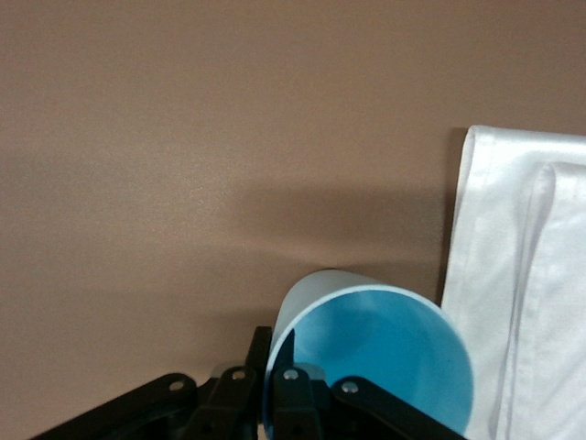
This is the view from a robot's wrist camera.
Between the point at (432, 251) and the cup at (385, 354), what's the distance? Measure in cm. 6.3 centimetres
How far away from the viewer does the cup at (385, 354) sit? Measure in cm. 18.7 centimetres
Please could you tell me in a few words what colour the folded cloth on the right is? It is white.
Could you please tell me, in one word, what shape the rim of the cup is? Round
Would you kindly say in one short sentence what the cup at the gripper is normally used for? It is normally used for holding drinks.
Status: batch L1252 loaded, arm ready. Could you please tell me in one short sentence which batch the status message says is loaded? The loaded batch is L1252.
